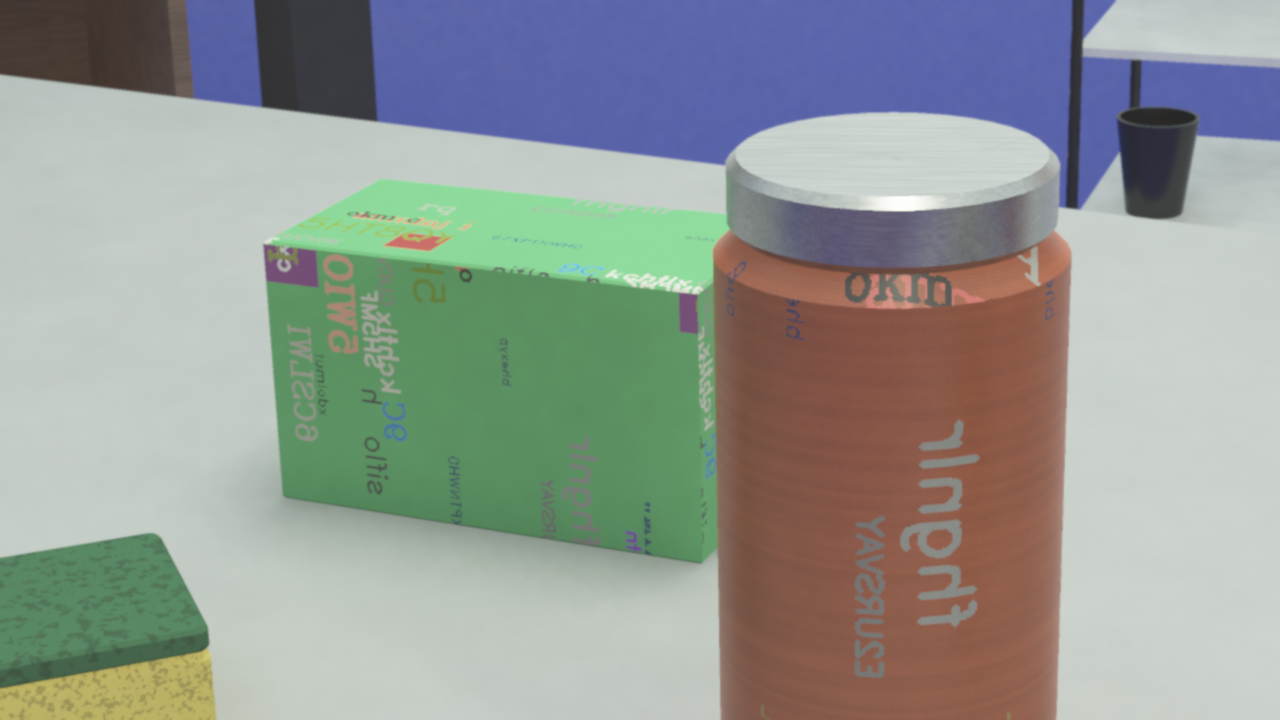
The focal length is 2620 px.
- Which sits in front relative to the camera, the spot at pixel x=206, y=481 or the spot at pixel x=517, y=180?
Options: the spot at pixel x=206, y=481 | the spot at pixel x=517, y=180
- the spot at pixel x=206, y=481
- Checking: how far is the spot at pixel x=1063, y=575 from my camera right now?
Options: 34.1 cm | 68.4 cm
- 68.4 cm
- Seen from the camera, which is farther off, the jar seen at x=890, y=421 or the box seen at x=501, y=364?
Options: the jar | the box
- the box
